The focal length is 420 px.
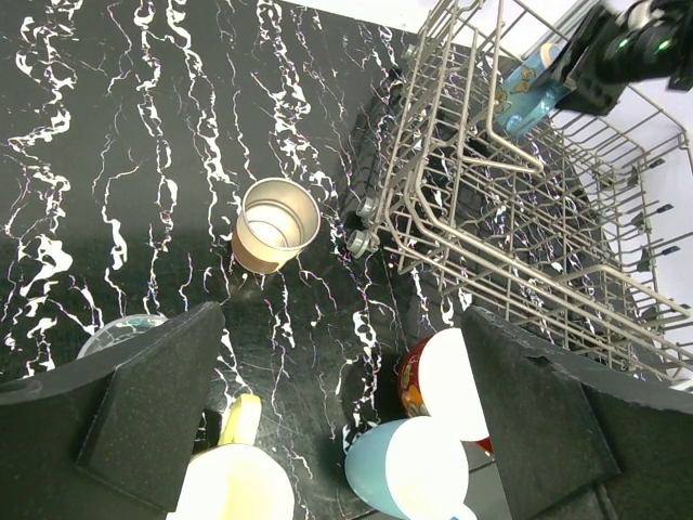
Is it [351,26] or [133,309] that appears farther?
[351,26]

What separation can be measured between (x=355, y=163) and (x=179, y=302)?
303mm

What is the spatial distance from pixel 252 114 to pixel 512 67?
627mm

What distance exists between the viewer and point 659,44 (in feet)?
1.432

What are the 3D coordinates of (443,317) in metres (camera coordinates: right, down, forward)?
(0.124, 0.070, 0.548)

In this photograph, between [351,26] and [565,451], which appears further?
[351,26]

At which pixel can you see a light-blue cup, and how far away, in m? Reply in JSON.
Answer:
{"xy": [417, 471], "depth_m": 0.368}

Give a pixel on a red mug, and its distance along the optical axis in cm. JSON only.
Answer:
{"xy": [449, 375], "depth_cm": 42.5}

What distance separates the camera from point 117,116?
456 mm

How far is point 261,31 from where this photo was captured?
0.600 metres

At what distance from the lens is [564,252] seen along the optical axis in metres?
0.696

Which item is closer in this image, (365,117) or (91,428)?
(91,428)

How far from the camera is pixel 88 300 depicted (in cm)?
37.8

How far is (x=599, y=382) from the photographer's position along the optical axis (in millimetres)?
81

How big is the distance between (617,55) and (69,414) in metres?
0.611

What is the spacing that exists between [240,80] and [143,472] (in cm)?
54.6

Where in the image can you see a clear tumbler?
[119, 330]

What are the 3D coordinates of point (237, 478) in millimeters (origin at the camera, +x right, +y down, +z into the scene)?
(-73, 143, 279)

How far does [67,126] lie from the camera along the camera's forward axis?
16.87 inches

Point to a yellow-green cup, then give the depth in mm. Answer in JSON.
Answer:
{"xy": [233, 493], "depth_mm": 275}

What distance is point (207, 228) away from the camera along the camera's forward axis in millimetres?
453

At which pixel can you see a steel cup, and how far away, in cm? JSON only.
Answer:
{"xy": [277, 224], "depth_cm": 46.3}
